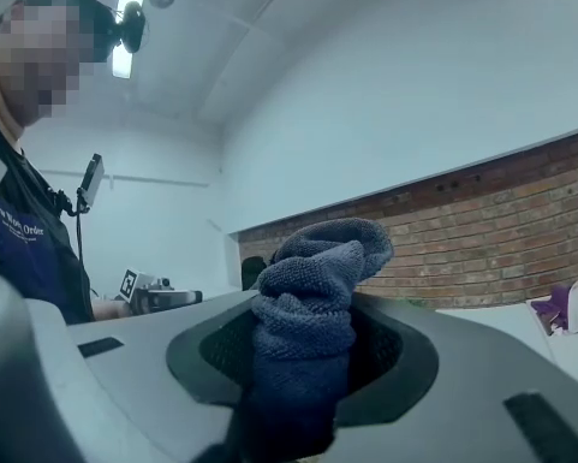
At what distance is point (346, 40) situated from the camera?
0.845 m

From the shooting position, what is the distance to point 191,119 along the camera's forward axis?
7.389 ft

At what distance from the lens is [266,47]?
1284mm

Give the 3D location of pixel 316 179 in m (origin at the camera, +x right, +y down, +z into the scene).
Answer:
(0.189, -0.354, 1.200)

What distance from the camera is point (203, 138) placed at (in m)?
2.369

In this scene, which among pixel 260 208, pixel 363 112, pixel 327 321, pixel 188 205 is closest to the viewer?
pixel 327 321

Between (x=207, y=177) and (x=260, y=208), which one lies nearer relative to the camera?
(x=260, y=208)

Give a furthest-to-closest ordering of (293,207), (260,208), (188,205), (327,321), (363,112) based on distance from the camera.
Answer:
(188,205)
(260,208)
(293,207)
(363,112)
(327,321)

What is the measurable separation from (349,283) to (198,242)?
2527mm

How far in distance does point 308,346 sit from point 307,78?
1707 millimetres

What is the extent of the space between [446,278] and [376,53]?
1.377 metres

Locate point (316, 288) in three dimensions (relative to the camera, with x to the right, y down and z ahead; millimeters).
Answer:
(13, 27, 84)

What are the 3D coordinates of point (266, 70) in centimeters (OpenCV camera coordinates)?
(-29.4, -180.7, 157.8)

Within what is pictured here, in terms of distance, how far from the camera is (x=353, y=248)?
9.3 cm

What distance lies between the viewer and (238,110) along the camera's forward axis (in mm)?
2142

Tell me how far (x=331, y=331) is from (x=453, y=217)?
101.1 cm

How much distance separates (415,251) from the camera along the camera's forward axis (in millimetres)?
870

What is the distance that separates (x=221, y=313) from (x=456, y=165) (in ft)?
3.115

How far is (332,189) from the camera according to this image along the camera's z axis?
1.109 m

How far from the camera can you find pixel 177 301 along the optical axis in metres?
0.326

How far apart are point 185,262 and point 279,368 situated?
2.483 m

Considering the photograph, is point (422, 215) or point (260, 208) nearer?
point (422, 215)

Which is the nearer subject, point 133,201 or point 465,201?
point 465,201
